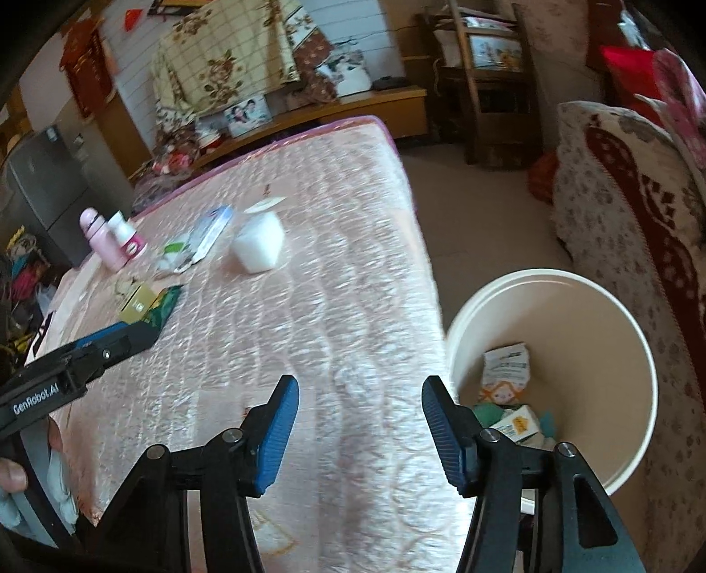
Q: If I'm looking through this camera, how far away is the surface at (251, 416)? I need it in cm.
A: 8.0
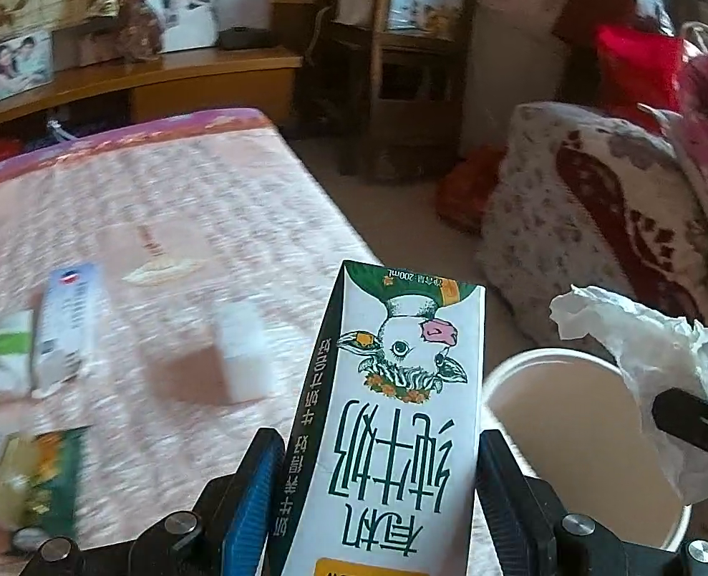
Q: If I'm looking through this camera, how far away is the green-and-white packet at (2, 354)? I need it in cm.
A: 23.7
